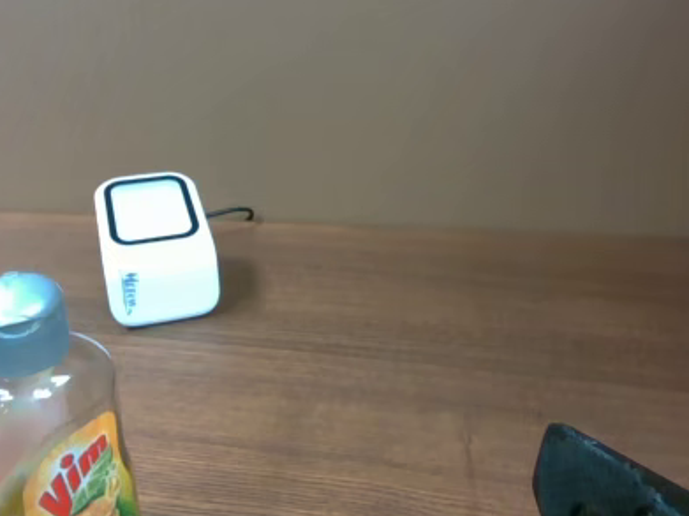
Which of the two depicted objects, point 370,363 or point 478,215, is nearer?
point 370,363

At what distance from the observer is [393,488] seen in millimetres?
325

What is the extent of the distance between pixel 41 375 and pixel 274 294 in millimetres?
315

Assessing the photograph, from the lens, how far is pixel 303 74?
56.4 centimetres

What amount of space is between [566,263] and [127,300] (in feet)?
1.336

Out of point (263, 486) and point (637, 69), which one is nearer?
point (263, 486)

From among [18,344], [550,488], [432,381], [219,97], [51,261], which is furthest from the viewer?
[219,97]

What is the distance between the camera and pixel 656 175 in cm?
61.1

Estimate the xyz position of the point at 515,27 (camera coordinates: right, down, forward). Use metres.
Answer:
(0.154, -0.212, 0.543)

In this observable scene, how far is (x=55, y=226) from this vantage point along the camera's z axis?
604 millimetres

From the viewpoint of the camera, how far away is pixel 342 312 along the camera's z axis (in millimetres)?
480

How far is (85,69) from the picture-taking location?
1.842 feet

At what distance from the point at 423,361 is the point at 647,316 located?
0.203 meters

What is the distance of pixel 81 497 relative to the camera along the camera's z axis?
0.206 metres

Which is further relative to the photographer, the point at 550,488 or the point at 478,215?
the point at 478,215

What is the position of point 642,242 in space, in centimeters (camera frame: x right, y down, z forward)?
(29.8, -1.7, 62.8)

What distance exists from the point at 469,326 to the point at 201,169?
32.7 cm

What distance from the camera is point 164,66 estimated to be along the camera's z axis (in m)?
0.559

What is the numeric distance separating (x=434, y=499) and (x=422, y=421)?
5.8cm

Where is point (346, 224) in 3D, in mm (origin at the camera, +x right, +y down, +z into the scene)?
(0, -37, 639)

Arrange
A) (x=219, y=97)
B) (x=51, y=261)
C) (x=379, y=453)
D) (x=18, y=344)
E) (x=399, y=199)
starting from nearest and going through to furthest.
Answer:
(x=18, y=344) < (x=379, y=453) < (x=51, y=261) < (x=219, y=97) < (x=399, y=199)

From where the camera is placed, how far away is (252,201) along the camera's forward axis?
0.630m

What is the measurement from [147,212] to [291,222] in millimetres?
206
